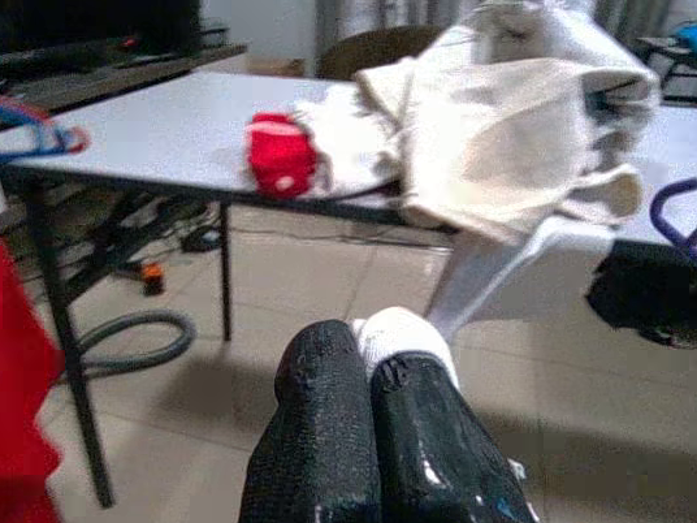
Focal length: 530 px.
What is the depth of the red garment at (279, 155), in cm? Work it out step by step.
Physical span ≈ 6.4 cm
Edge pixels: (249, 155), (316, 155)
Span in pixels = 316 − 249 = 67 px
Depth = focal length × physical span / span in pixels = 530 × 6.4 / 67 = 50.6 cm
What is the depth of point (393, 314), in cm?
10.0
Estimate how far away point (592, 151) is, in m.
0.486
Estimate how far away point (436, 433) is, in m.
0.065
